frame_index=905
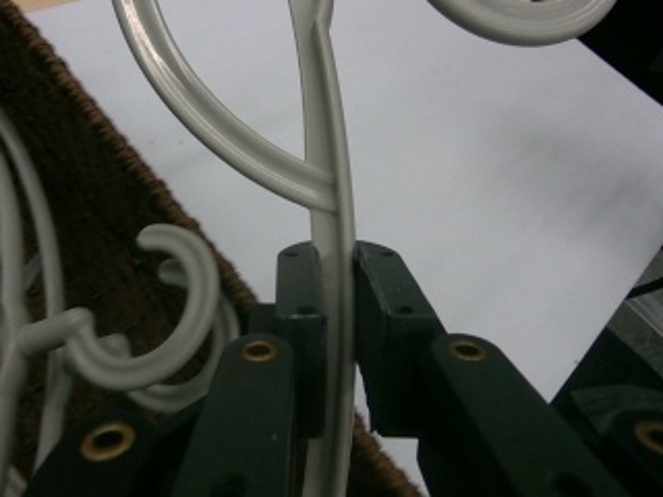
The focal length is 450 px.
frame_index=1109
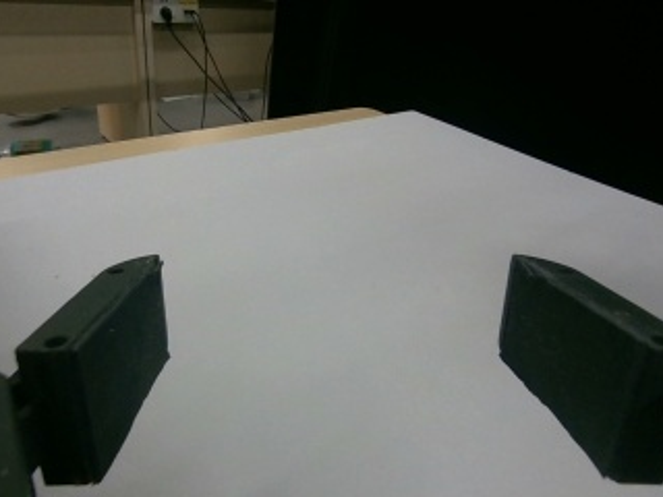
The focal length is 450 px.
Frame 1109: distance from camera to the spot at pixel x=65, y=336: 0.063 m
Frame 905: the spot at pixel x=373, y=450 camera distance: 0.162 m
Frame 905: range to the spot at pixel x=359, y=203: 0.372 m
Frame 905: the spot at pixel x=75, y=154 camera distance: 0.247 m
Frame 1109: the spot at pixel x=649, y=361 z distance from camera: 0.068 m
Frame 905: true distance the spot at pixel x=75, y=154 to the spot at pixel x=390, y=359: 0.242 m
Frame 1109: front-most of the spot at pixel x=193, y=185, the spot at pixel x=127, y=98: the spot at pixel x=193, y=185
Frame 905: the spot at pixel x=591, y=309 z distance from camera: 0.399 m
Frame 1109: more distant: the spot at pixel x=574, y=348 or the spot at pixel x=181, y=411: the spot at pixel x=181, y=411
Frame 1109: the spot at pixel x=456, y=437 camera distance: 0.228 m
